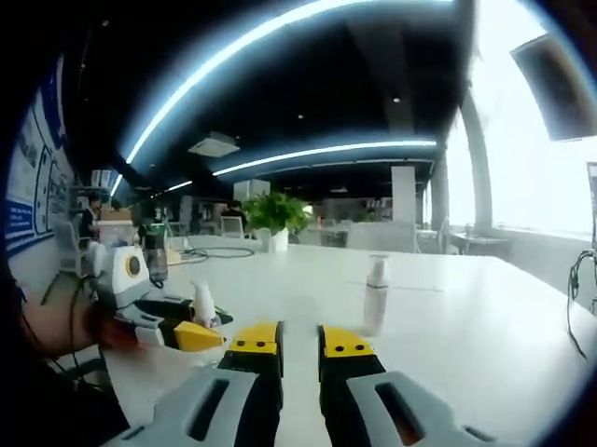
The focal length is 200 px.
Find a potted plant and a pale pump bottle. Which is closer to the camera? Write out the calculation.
Potted plant: at (274, 214), depth ≈ 94.6 cm
Pale pump bottle: at (376, 289), depth ≈ 26.2 cm
Depths: 26.2 < 94.6
Closer to the camera: pale pump bottle
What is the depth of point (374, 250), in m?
1.141
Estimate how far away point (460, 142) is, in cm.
236.5
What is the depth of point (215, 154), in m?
3.945
